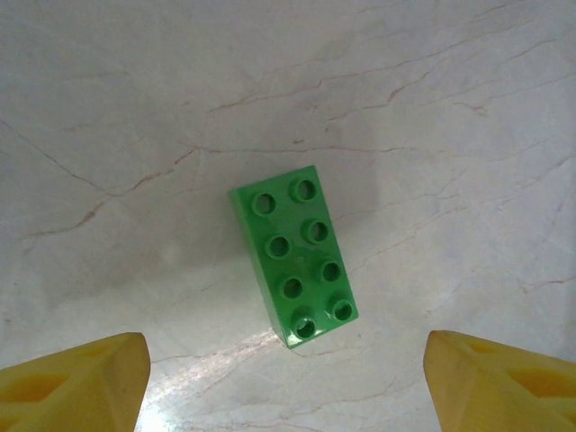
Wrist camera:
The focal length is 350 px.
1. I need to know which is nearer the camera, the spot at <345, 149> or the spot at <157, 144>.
the spot at <157, 144>
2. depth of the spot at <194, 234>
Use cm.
13.9 centimetres
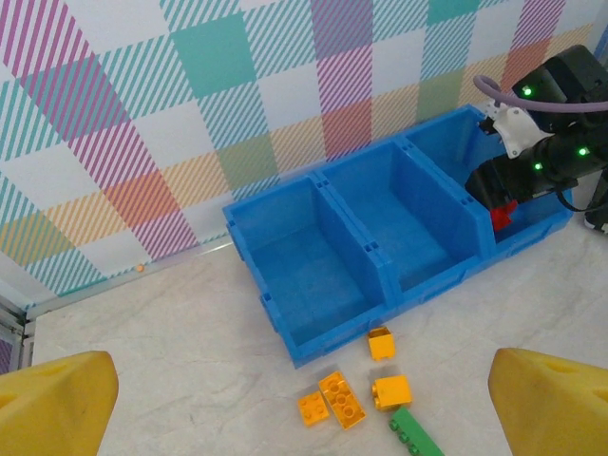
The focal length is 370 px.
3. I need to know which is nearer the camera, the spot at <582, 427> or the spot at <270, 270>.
the spot at <582, 427>
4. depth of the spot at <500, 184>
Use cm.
47.4 centimetres
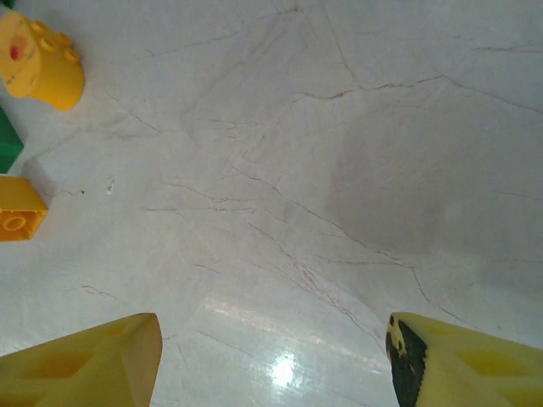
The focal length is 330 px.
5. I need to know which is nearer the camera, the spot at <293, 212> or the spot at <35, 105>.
the spot at <293, 212>
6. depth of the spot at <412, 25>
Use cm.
15.2 centimetres
